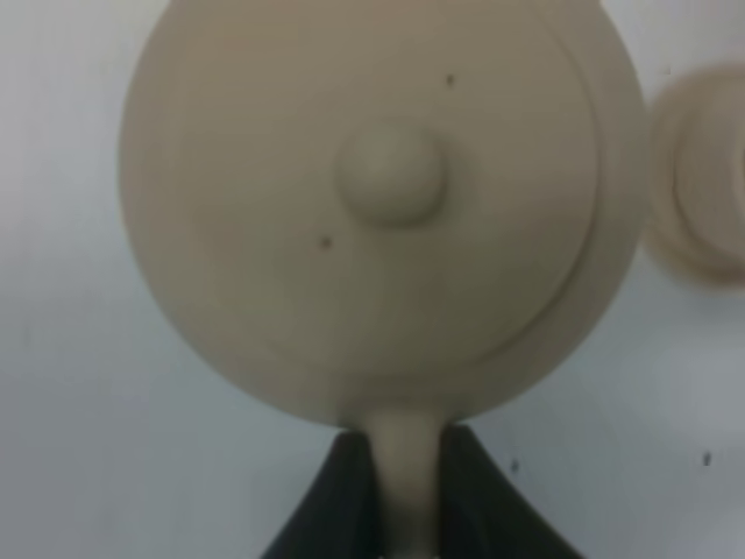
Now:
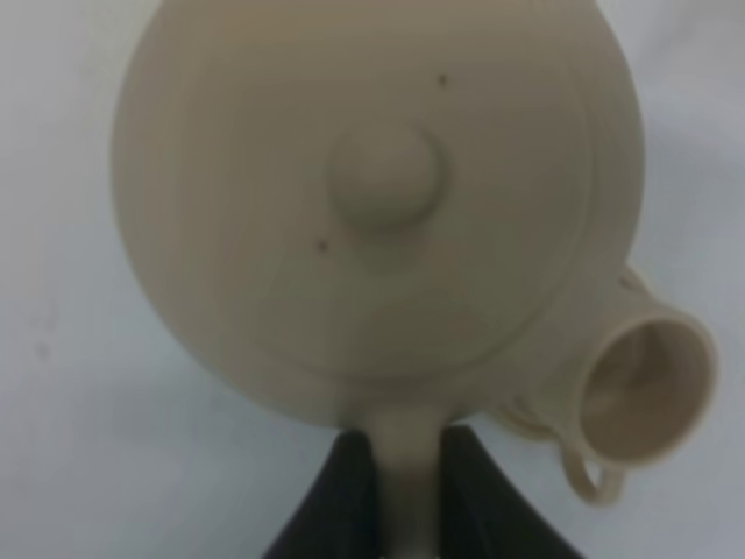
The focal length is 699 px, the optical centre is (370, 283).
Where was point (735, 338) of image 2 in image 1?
out of view
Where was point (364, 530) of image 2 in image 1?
on the gripper
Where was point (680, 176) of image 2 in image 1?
out of view
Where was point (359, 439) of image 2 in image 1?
on the gripper
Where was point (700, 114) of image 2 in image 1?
out of view
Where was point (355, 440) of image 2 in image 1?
on the gripper
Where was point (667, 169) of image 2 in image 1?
out of view
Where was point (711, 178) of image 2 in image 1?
out of view
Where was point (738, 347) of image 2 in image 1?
out of view
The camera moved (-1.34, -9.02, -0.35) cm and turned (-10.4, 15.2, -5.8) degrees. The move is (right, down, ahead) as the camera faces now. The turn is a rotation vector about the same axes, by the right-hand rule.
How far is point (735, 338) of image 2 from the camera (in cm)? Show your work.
Same point in image 1: out of view, so can't triangulate
Depth: about 28.8 cm
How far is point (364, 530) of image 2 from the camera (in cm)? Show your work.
Same point in image 1: it moves with the camera, so can't triangulate
Depth: about 9.2 cm
